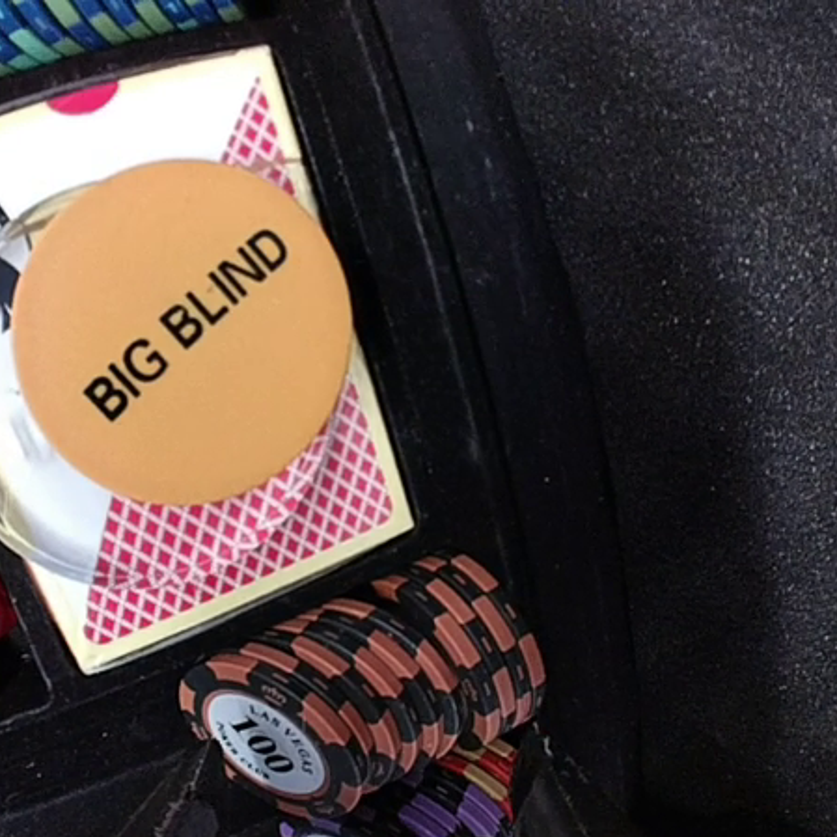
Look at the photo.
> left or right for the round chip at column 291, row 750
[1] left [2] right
1
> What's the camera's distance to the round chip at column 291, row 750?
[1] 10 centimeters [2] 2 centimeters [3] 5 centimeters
1
